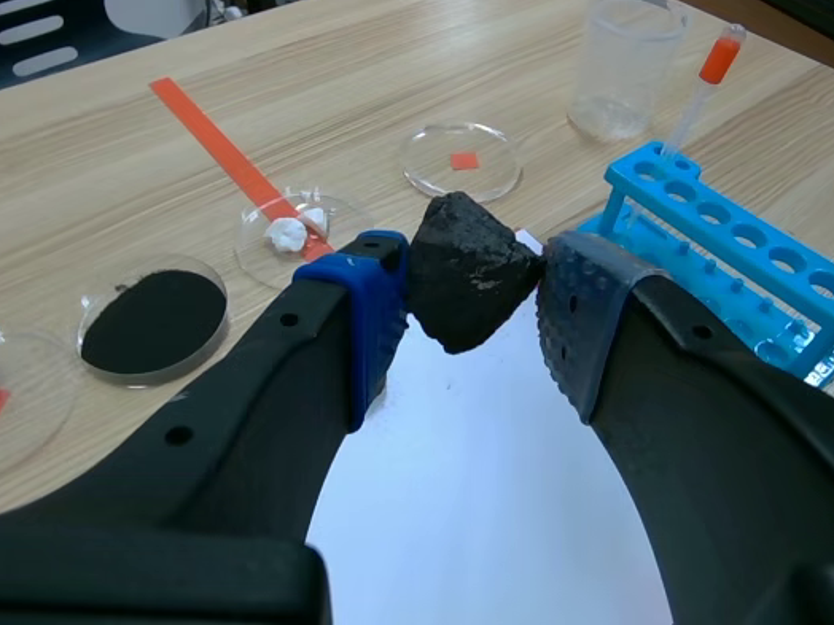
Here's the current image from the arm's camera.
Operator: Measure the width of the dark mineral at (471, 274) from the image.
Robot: 2.7 centimetres
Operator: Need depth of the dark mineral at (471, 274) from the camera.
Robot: 13.7 centimetres
